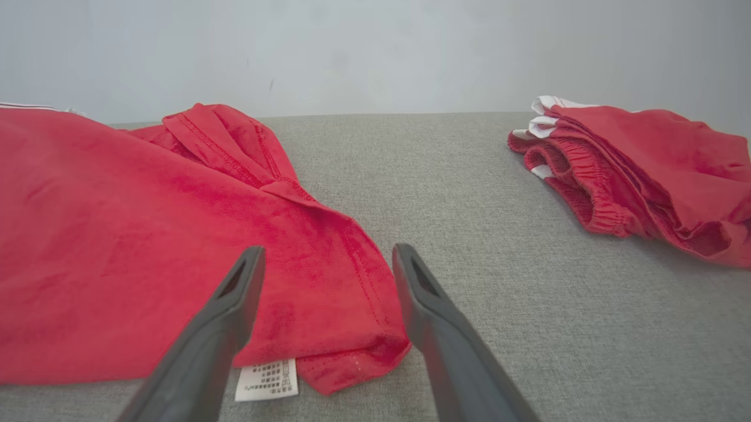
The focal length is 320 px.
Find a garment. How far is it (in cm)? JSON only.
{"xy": [93, 220], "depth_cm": 19.3}
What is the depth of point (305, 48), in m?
0.526
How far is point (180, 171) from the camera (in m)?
0.227
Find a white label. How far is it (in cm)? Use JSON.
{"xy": [268, 382], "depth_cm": 14.2}
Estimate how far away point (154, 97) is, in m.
0.575
